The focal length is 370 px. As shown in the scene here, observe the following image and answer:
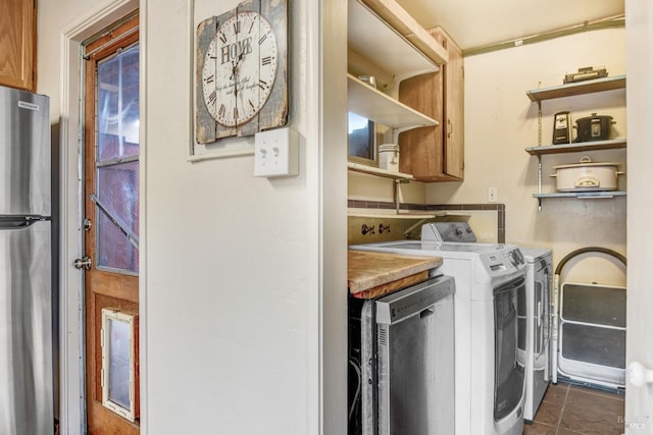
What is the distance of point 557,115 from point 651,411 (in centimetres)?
240

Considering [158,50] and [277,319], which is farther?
[158,50]

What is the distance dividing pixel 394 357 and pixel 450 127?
79.1 inches

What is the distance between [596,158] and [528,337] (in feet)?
4.55

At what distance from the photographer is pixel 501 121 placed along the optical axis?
9.29ft

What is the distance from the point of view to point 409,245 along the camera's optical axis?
7.39ft

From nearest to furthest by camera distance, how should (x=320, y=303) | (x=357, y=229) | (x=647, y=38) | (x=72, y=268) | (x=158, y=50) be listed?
1. (x=647, y=38)
2. (x=320, y=303)
3. (x=158, y=50)
4. (x=72, y=268)
5. (x=357, y=229)

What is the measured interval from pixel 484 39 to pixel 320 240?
8.46 ft

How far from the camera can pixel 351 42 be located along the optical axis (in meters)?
2.22

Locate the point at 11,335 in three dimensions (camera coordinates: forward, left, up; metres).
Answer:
(1.61, 1.36, -0.51)

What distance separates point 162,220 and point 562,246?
103 inches

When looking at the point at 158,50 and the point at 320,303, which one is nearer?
the point at 320,303

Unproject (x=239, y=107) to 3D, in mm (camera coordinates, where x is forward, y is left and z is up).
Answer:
(1065, 250, 316)

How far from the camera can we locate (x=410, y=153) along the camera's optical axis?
2787 millimetres

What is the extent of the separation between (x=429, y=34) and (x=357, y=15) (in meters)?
0.81

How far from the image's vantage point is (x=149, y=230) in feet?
4.56

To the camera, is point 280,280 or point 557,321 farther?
point 557,321

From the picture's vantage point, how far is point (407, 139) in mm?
2801

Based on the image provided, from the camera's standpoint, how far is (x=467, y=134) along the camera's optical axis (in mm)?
2977

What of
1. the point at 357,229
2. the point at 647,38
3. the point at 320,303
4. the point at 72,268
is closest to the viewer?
the point at 647,38

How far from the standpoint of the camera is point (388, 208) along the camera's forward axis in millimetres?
2689

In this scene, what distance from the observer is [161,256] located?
52.9 inches

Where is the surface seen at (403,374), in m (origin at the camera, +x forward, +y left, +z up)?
(1.28, -0.27, -0.54)
